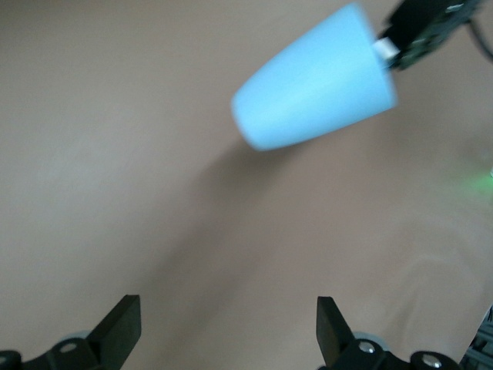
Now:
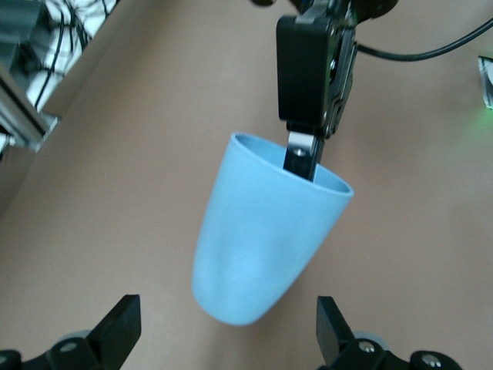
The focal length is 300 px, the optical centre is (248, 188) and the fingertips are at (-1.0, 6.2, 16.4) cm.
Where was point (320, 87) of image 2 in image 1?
[431, 18]
